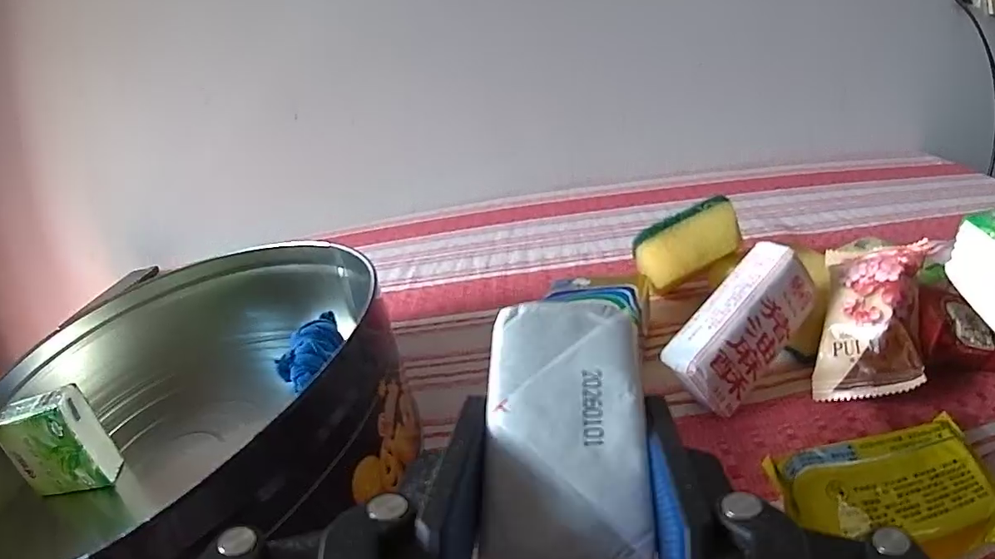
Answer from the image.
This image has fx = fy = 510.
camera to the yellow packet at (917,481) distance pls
119 mm
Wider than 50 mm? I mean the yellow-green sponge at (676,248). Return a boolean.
false
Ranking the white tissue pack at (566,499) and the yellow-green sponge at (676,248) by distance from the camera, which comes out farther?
the yellow-green sponge
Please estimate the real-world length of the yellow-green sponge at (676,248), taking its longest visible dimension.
55 mm
